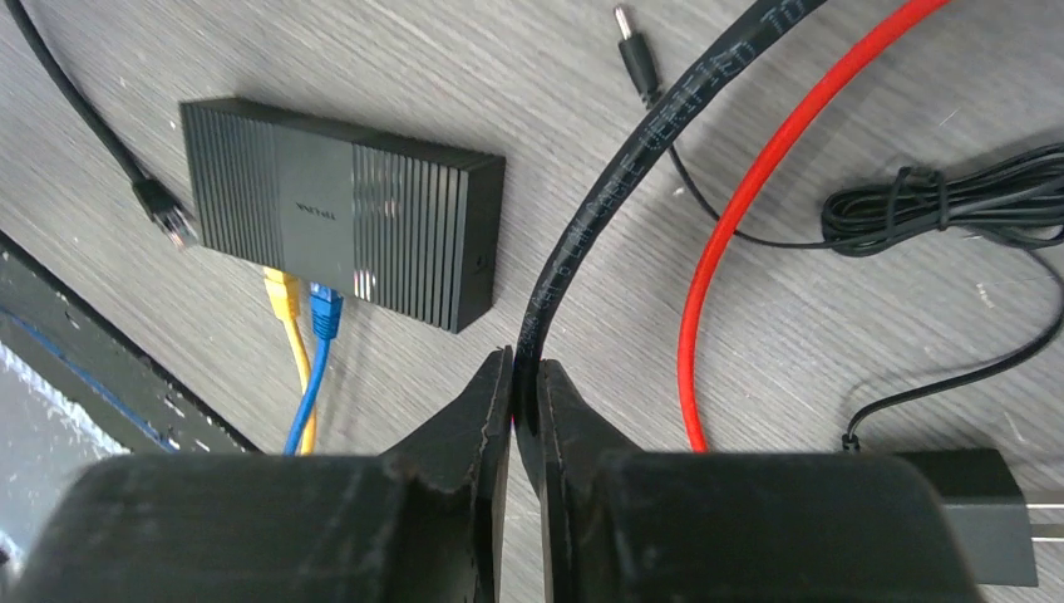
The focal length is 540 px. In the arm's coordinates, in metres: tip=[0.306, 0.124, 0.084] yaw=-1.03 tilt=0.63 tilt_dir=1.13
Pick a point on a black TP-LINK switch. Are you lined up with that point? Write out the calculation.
Black TP-LINK switch: pixel (345, 204)
Where the gripper would land if lowered vertically: (597, 285)
Gap right in the picture ≈ -0.095 m
Gap up in the picture ≈ 0.029 m
Picture right, in the arm's axes = (cos(yaw), sin(yaw)) = (cos(-1.03), sin(-1.03)) = (0.515, -0.857)
Picture up, in the arm's axes = (-sin(yaw), cos(yaw)) = (0.857, 0.515)
Move = gap right × picture right + gap up × picture up = -0.095 × (0.515, -0.857) + 0.029 × (0.857, 0.515) = (-0.024, 0.096) m
Goal = tip + move = (0.306, 0.124) + (-0.024, 0.096) = (0.282, 0.220) m
Length of the move = √((-0.024)² + 0.096²) = 0.099 m
Lined up (within 0.02 m)? 0.099 ≥ 0.02, so no
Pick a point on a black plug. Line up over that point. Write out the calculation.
Black plug: pixel (633, 47)
Where the gripper would land if lowered vertically: (597, 285)
Gap right in the picture ≈ 0.011 m
Gap up in the picture ≈ 0.083 m
Picture right, in the arm's axes = (cos(yaw), sin(yaw)) = (cos(-1.03), sin(-1.03)) = (0.515, -0.857)
Picture up, in the arm's axes = (-sin(yaw), cos(yaw)) = (0.857, 0.515)
Move = gap right × picture right + gap up × picture up = 0.011 × (0.515, -0.857) + 0.083 × (0.857, 0.515) = (0.077, 0.033) m
Goal = tip + move = (0.306, 0.124) + (0.077, 0.033) = (0.383, 0.157) m
Length of the move = √(0.077² + 0.033²) = 0.084 m
Lined up before the move (within 0.02 m)? 0.084 ≥ 0.02, so no
